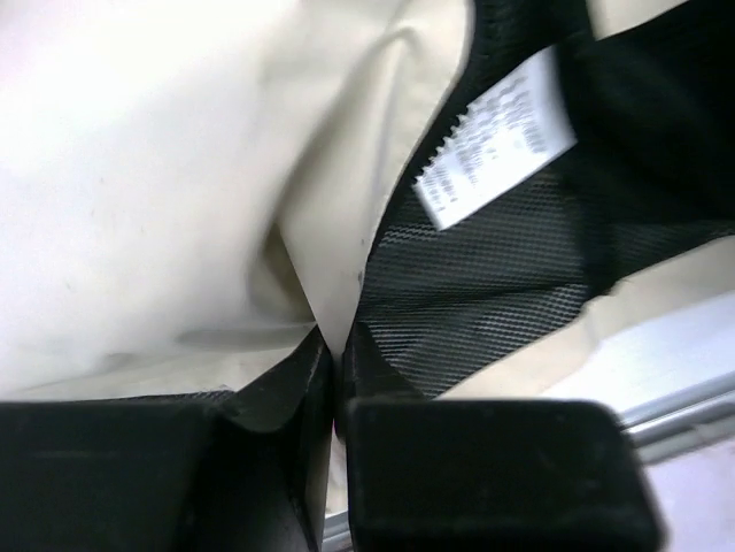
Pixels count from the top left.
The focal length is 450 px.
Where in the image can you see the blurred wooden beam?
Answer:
I can't tell, because I don't see any blurred wooden beam.
